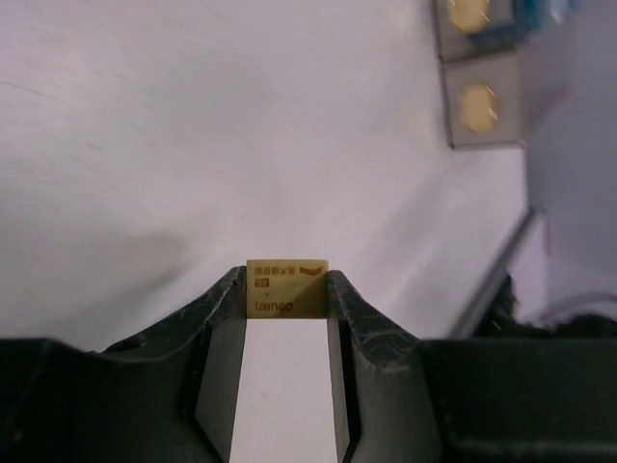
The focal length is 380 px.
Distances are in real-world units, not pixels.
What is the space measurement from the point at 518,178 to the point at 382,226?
46.7 cm

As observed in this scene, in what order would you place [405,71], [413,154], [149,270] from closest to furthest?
[149,270] → [405,71] → [413,154]

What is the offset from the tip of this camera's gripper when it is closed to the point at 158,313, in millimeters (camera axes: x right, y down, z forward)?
(-59, 19, 22)

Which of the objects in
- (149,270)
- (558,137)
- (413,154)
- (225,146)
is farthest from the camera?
(558,137)

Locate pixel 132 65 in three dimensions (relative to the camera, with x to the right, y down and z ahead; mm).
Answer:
(-68, -69, 152)

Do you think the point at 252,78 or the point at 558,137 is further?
the point at 558,137

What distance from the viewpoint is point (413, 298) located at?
14.96 inches

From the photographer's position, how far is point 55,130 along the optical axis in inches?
5.26

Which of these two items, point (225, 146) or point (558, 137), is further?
point (558, 137)

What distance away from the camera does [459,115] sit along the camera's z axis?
37.6cm

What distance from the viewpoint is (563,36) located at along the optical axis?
20.16 inches

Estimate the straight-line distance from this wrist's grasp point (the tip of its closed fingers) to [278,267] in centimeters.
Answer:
0.7

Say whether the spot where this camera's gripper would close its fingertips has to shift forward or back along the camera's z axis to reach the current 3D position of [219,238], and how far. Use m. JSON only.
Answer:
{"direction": "forward", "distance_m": 0.044}

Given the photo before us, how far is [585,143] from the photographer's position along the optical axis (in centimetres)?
56.8

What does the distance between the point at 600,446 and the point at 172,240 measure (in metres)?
0.166

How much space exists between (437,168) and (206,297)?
0.342 metres

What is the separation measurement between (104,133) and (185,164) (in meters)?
0.037

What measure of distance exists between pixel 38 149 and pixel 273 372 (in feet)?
0.562

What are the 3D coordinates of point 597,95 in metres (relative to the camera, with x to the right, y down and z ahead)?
(0.417, -0.197, 0.527)

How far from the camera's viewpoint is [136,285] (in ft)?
0.531

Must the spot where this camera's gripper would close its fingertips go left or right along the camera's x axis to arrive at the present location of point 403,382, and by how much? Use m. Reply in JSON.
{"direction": "right", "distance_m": 0.017}

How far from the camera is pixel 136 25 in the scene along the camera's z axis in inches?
5.96

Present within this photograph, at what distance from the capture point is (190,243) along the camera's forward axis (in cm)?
18.0

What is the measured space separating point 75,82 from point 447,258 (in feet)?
1.328

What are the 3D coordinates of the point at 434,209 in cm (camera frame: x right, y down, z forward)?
(14.0, -2.7, 39.7)

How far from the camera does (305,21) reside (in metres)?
0.225
